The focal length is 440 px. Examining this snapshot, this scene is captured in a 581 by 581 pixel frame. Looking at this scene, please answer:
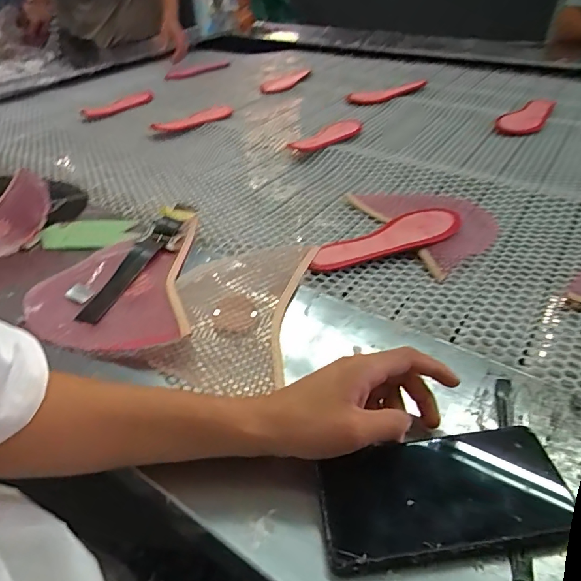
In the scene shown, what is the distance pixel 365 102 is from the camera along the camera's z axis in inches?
42.42

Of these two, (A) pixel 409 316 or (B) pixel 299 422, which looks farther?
(A) pixel 409 316

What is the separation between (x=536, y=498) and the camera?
0.964ft

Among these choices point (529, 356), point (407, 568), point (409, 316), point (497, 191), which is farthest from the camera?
point (497, 191)

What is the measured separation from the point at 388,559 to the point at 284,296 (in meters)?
0.271

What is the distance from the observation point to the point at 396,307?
0.499 meters

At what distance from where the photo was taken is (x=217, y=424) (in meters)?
0.311

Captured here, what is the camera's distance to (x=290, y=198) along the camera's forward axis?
73.7 centimetres

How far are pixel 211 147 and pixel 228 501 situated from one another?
74.5 centimetres

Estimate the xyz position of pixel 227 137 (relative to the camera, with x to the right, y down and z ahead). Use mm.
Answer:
(-135, -329, 955)

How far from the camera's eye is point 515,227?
2.048 feet

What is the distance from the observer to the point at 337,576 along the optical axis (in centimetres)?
27.8

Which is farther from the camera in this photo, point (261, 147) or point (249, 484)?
point (261, 147)

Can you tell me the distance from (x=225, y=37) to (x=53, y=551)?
1907 mm

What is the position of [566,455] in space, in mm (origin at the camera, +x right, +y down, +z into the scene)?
(206, 123, 331)

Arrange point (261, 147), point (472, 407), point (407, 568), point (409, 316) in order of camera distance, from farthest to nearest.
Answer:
point (261, 147) > point (409, 316) > point (472, 407) > point (407, 568)

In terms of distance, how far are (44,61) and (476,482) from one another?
1742 millimetres

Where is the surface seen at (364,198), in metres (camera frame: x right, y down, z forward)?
(0.115, -0.144, 0.692)

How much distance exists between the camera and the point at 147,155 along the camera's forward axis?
2.944ft

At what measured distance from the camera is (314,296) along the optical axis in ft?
1.573

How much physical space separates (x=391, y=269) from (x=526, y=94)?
80.7 cm

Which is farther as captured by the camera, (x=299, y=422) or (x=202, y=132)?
(x=202, y=132)

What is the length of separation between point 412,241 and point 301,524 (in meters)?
0.384
